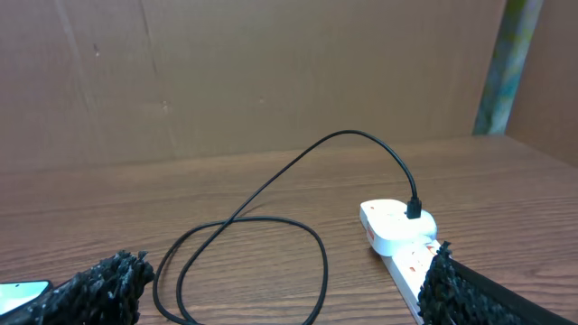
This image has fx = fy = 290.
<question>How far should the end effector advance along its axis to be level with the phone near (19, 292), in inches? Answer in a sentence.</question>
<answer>Projected onto the approach axis, the distance from the fingertips to the phone near (19, 292) comes to 6.0 inches.</answer>
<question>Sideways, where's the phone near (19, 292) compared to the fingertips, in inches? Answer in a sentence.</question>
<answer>The TCP must translate sideways to align with the phone near (19, 292), by 11.3 inches left.</answer>
